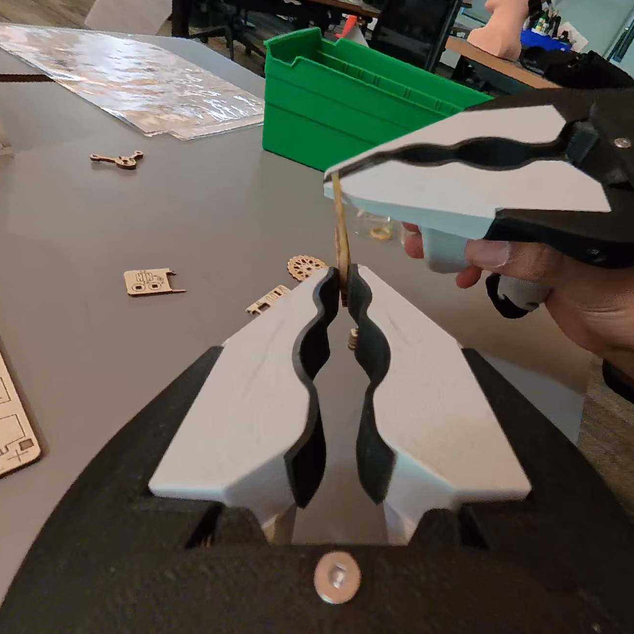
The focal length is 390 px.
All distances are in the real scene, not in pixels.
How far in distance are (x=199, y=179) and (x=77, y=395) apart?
234mm

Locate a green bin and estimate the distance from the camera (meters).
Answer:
(358,97), 0.374 meters

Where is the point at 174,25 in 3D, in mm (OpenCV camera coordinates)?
(-746, -1563, 2124)

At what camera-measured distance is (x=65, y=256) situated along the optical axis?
9.98 inches

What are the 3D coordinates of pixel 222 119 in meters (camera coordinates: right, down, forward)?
(-0.110, -0.238, 0.474)

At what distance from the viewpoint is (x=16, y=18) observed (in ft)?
8.60

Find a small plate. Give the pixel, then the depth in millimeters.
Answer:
(153, 281), 253 millimeters

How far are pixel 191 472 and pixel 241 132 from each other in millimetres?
469

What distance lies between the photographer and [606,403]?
1406mm

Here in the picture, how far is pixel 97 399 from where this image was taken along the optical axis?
19.4cm

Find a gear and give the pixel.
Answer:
(304, 265)

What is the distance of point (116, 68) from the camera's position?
49.7cm

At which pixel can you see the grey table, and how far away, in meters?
[79, 228], 0.275 meters

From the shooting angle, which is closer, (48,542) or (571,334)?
(48,542)

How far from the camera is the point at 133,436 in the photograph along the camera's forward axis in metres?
0.08

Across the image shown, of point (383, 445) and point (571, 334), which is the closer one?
point (383, 445)

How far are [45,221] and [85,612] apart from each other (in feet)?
0.93

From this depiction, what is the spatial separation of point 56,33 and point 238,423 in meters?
0.67

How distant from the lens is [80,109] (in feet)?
1.30

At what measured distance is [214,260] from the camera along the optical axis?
0.29m
